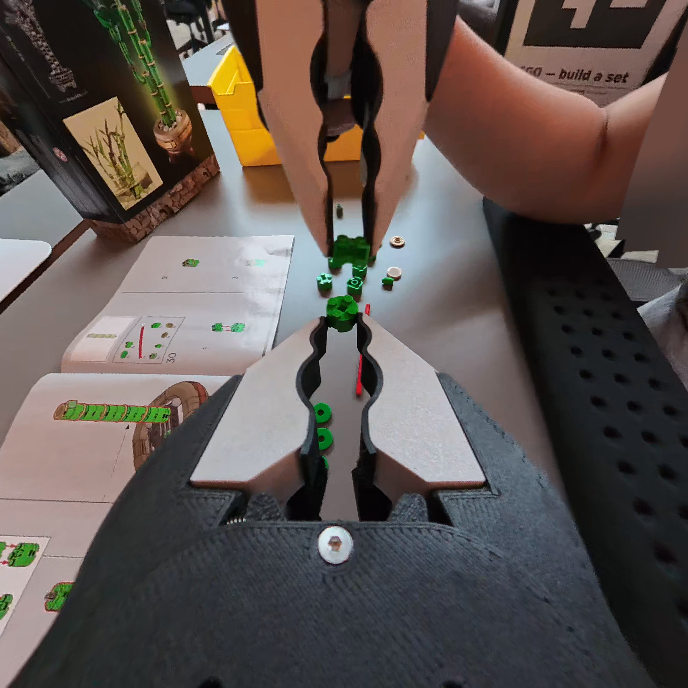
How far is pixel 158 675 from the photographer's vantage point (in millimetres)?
38

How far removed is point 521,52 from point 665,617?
68.1 cm

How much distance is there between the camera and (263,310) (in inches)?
11.08

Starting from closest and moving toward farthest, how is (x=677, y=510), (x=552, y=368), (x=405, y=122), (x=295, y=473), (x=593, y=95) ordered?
(x=295, y=473) < (x=405, y=122) < (x=677, y=510) < (x=552, y=368) < (x=593, y=95)

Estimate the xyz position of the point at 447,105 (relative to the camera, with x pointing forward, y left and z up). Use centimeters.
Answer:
(23.1, -8.3, 19.1)

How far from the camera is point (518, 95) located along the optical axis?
229 millimetres

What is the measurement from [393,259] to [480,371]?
155 millimetres

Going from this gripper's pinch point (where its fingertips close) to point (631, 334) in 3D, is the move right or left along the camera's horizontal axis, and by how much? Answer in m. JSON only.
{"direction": "right", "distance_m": 0.233}

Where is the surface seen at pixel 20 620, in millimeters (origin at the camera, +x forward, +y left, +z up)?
(157, 175, -150)

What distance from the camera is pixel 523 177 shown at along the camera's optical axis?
26.6cm

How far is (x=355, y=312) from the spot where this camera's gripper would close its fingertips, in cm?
1.6

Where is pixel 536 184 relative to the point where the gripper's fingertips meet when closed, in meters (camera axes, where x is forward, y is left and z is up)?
(0.117, -0.181, 0.135)

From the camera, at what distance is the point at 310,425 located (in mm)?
77

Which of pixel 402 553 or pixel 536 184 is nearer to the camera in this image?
pixel 402 553

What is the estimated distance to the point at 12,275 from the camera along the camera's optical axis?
0.313 m

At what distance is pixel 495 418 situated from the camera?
21.7 centimetres

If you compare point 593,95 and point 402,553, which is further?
point 593,95

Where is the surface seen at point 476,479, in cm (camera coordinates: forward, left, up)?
(6.4, -2.9, -3.0)

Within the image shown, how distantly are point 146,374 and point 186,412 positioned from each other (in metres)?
0.061

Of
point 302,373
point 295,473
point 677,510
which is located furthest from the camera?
point 677,510

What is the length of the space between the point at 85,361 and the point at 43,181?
0.405 meters

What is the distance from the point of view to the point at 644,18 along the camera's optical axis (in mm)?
373

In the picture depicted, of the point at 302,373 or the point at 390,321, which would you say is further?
the point at 390,321

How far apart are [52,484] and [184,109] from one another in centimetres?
42.5

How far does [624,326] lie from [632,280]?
0.287 meters

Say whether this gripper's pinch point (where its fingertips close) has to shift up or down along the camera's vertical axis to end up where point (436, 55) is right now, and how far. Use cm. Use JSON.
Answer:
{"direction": "up", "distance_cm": 10.1}

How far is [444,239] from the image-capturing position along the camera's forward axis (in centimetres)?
34.3
